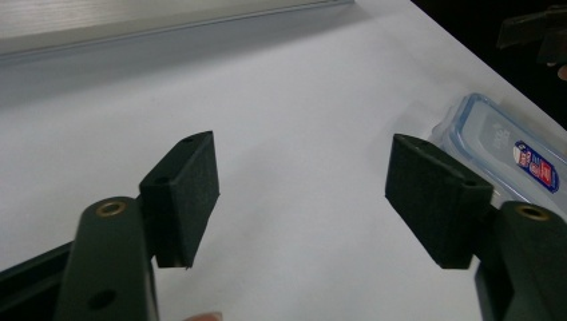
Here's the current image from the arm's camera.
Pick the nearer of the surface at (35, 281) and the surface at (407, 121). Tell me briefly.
Looks like the surface at (35, 281).
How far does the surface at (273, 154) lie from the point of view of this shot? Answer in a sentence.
The depth is 19.8 centimetres.
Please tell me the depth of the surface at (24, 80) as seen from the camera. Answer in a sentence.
That's 16.3 centimetres.
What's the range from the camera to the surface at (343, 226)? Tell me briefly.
Approximately 18.6 centimetres.
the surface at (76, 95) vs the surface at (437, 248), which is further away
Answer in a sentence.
I think the surface at (76, 95).
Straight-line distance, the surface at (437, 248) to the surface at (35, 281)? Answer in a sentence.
My estimate is 10.0 centimetres.
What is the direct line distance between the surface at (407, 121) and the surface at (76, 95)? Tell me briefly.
26.3 centimetres
